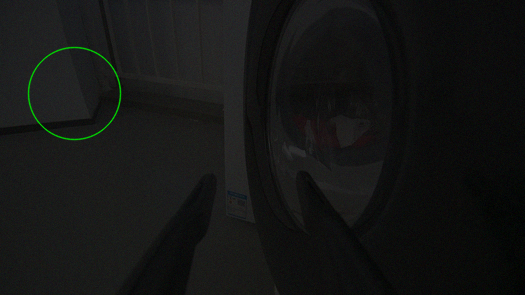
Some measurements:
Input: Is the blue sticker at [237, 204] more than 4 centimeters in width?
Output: yes
